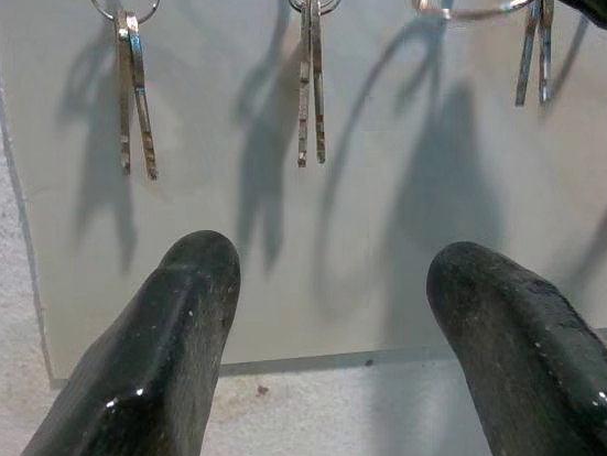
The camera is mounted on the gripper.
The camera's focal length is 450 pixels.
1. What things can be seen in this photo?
Keys on rings, a pale board, dark gripper fingers
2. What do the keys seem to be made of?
Metal
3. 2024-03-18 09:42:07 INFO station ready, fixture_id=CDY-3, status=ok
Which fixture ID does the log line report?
CDY-3
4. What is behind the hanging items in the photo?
A smooth, pale board with a rough, whitish surface beyond its edges.
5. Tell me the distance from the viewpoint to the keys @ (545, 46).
0.179 meters
